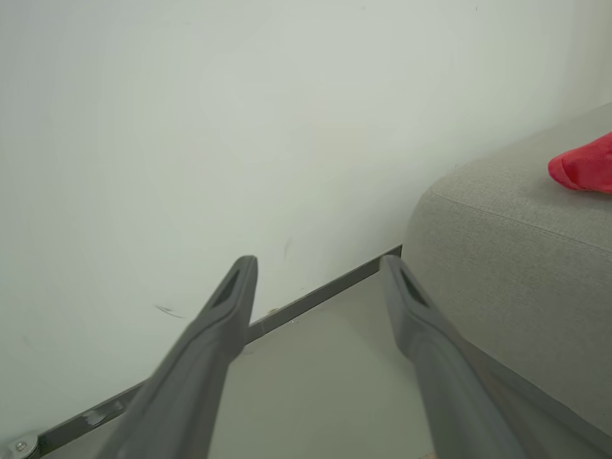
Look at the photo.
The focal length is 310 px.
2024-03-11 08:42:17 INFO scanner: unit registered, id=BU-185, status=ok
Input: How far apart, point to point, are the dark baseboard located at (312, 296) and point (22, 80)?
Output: 26.7 in
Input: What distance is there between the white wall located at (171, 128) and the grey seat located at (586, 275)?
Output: 24.0 in
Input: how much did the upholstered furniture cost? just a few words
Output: can't tell from the photo
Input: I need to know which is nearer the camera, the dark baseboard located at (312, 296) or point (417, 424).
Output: point (417, 424)
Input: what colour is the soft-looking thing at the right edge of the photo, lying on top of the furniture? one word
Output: red
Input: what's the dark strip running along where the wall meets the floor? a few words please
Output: a baseboard
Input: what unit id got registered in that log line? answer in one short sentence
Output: the registered unit id is BU-185.
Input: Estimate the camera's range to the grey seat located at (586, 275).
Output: 12.9 in
